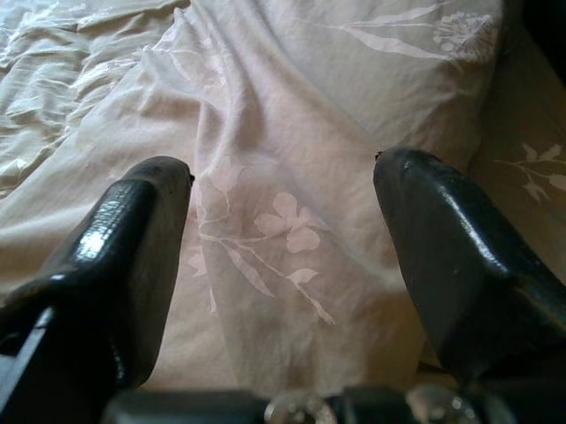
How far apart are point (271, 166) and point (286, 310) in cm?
8.7

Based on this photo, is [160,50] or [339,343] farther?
[160,50]

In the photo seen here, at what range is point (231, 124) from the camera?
0.236 m

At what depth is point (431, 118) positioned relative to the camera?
0.698 feet

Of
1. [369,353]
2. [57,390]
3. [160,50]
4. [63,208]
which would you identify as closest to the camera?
[57,390]

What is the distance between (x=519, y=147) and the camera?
1.100 ft

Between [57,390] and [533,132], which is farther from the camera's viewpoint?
[533,132]

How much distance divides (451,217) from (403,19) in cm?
24.7

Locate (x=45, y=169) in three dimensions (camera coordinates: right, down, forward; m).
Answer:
(-0.173, -0.028, 0.252)

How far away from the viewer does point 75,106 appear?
46.4 centimetres

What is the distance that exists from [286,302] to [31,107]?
49.9cm

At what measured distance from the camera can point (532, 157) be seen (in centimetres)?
33.0

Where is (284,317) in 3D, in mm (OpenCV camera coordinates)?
(0, 52, 165)

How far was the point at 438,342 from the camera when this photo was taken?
2.79 inches

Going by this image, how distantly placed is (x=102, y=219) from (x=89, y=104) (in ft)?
1.577

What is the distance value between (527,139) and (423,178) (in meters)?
0.340

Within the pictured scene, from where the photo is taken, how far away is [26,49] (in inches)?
21.50

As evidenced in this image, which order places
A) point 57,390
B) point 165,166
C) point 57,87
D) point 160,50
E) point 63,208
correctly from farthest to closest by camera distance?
point 57,87 > point 160,50 > point 63,208 > point 165,166 > point 57,390

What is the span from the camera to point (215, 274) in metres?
0.175

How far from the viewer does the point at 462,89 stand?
223mm

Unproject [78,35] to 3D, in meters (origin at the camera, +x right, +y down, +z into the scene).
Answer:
(-0.326, -0.270, 0.548)

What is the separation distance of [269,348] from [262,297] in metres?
0.024

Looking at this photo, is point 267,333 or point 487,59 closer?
point 267,333
